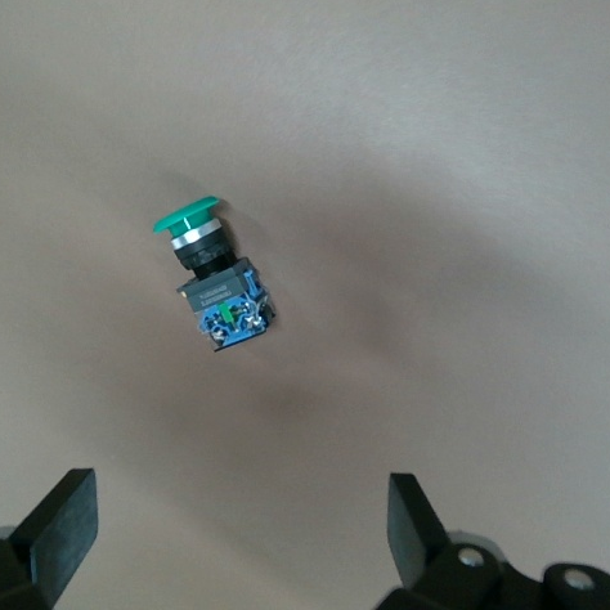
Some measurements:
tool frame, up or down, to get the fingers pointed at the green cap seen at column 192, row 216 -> up
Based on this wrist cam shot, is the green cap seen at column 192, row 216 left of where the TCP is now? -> yes
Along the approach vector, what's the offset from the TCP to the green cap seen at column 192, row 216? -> 10.5 centimetres
